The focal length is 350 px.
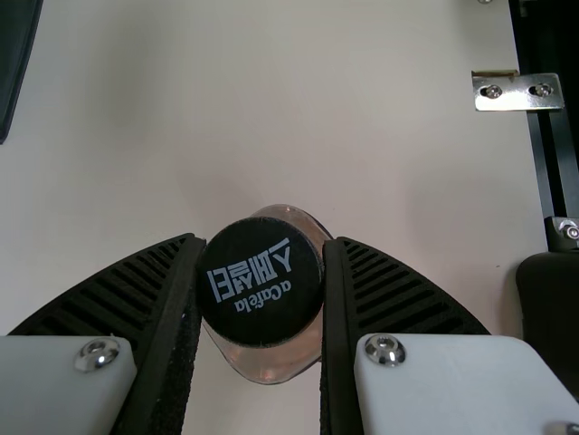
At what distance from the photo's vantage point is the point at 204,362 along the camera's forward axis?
10.28 inches

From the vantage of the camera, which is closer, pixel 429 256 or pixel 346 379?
pixel 346 379

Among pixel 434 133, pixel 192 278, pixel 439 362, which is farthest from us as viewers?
pixel 434 133

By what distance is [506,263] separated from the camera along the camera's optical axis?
26.4cm

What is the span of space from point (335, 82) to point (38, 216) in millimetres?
285

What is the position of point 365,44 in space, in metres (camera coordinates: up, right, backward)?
(0.153, 0.070, -0.322)

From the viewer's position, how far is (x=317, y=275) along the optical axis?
0.107 m

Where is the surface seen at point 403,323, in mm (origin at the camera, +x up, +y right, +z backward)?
(-26, 27, -83)

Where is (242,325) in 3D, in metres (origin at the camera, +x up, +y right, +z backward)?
(-0.034, -0.014, -0.104)

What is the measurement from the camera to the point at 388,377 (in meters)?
0.062

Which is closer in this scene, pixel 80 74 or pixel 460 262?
pixel 460 262

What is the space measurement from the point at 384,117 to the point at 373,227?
98 millimetres

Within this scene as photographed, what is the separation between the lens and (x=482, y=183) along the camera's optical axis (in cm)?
28.1

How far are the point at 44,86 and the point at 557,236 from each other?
18.44 inches

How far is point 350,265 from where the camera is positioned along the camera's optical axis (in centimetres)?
10.7

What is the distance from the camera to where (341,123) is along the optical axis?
30.3 centimetres

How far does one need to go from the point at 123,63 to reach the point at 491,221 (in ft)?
1.169

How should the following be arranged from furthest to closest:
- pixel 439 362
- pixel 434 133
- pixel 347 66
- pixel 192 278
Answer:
1. pixel 347 66
2. pixel 434 133
3. pixel 192 278
4. pixel 439 362

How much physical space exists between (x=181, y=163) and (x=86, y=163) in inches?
3.45

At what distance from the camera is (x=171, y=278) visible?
0.330 feet

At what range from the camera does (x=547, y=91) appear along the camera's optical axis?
0.298 meters

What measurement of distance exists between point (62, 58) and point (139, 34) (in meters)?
0.079

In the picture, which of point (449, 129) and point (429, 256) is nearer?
point (429, 256)
